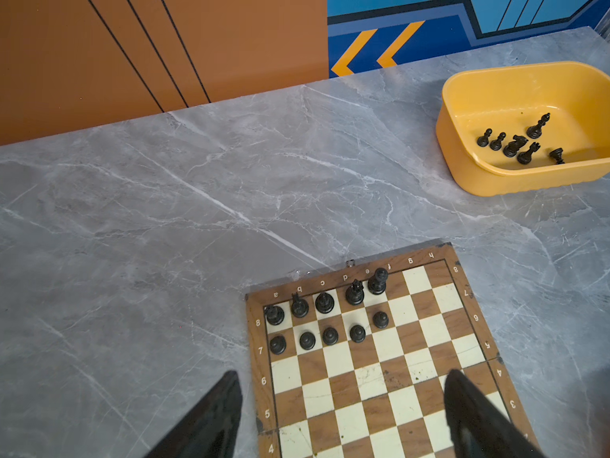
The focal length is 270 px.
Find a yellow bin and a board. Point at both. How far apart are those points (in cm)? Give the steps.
Yellow bin: at (598, 126), depth ≈ 38.0 cm
Board: at (352, 416), depth ≈ 24.2 cm
Gap in the image plane ≈ 46.3 cm
Depth gap = 38.0 - 24.2 = 13.8 cm
Distance = sqrt(gap in the image plane^2 + depth gap^2) = sqrt(46.3^2 + 13.8^2) = 48.3 cm
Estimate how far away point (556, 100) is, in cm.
41.4
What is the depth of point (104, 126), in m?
0.396
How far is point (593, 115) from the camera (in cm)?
38.6
